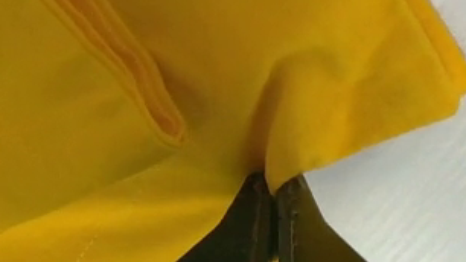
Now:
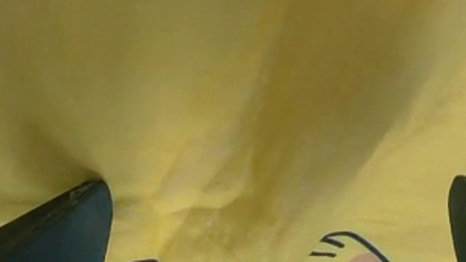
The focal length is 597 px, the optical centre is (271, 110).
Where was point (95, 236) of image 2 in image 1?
on the gripper
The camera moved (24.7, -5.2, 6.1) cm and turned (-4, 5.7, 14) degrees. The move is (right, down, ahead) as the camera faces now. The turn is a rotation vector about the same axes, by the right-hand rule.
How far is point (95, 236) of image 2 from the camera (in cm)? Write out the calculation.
Match in image 1: it moves with the camera, so can't triangulate
Depth by eye ≈ 13.5 cm
